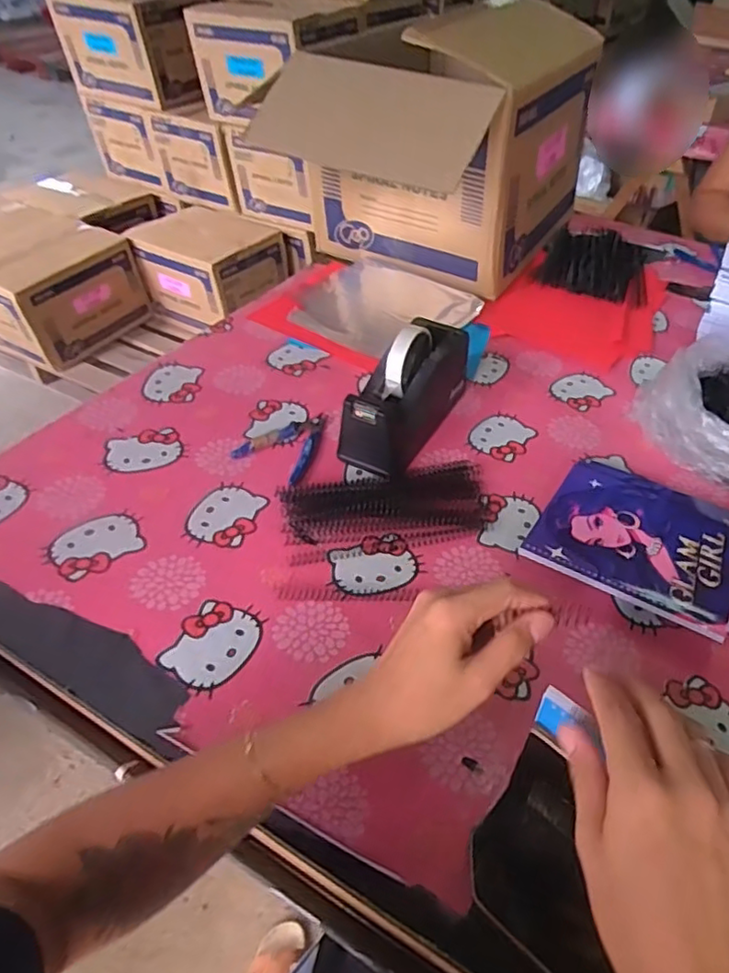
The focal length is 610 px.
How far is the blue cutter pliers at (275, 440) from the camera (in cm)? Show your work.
Edge pixels: (323, 415), (287, 485)
Real span parallel to the image plane ≈ 9.0 cm
Span in the image = √((323 - 287)² + (485 - 415)²) = 79 px
Depth = focal length × real span / span in the image = 610 × 9.0 / 79 = 69.5 cm
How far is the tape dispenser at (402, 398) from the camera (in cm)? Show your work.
Edge pixels: (457, 328), (350, 466)
Real span parallel to the image plane ≈ 20.2 cm
Span in the image = √((457 - 350)² + (466 - 328)²) = 175 px
Depth = focal length × real span / span in the image = 610 × 20.2 / 175 = 70.4 cm
